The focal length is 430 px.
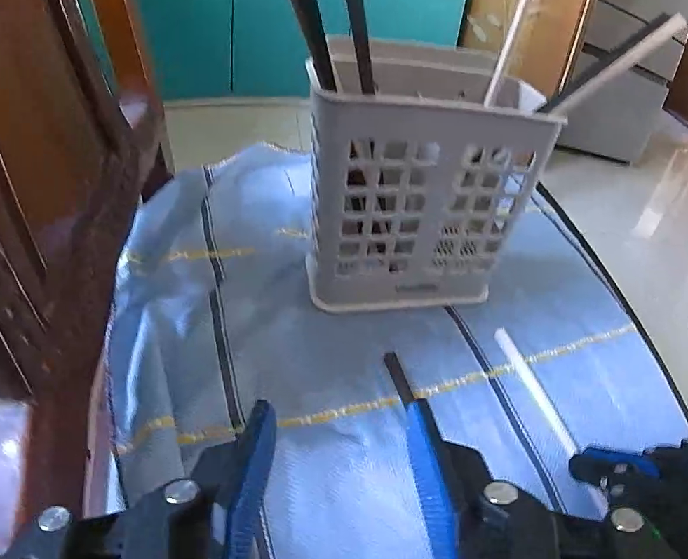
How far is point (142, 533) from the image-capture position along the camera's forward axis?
0.060 metres

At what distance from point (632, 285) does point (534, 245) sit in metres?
1.035

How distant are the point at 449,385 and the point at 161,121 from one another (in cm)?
30.5

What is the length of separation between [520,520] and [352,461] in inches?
6.18

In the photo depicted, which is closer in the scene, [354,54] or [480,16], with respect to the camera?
[354,54]

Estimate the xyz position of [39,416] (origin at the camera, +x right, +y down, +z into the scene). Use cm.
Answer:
(-10.7, 4.6, 11.8)

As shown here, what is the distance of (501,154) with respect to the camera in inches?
8.55

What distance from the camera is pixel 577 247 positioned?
1.191ft

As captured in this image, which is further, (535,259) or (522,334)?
(535,259)

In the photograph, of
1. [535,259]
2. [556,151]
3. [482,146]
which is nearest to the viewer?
[482,146]

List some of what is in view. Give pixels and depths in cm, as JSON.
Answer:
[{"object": "grey utensil basket", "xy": [421, 204], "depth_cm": 23.5}]

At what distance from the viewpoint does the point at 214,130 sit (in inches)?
52.00

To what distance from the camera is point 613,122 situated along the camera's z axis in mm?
1557

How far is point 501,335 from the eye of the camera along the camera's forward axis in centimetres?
28.5

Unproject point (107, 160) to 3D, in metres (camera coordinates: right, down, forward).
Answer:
(-0.139, -0.073, 0.222)

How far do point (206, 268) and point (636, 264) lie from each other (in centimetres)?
139.3

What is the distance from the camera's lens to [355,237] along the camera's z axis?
245 mm

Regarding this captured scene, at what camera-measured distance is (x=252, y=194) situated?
1.189ft
